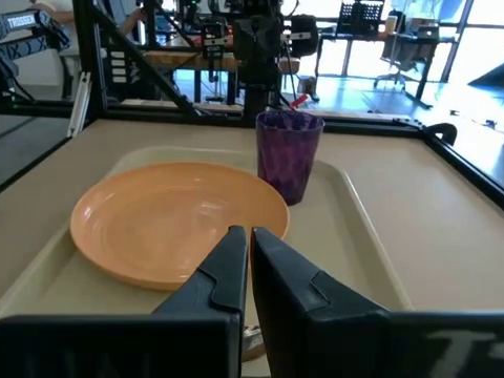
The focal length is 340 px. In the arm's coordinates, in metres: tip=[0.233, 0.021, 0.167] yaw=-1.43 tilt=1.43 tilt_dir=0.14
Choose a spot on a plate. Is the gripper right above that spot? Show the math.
Plate: at (177, 222)
Going straight down, the gripper lands: below the image
Error right in the image: about -0.067 m
Error up in the image: about 0.282 m
Image right, in the arm's axes = (cos(yaw), sin(yaw)) = (cos(-1.43), sin(-1.43)) = (0.140, -0.990)
Image up, in the arm's axes = (-sin(yaw), cos(yaw)) = (0.990, 0.140)
Move = error right * image right + error up * image up = -0.067 * (0.140, -0.990) + 0.282 * (0.990, 0.140) = (0.270, 0.106) m
Goal = tip + move = (0.233, 0.021) + (0.270, 0.106) = (0.503, 0.127) m
Distance to move = sqrt(0.270^2 + 0.106^2) = 0.290 m
Lined up (within 0.02 m)? 0.290 >= 0.02, so no
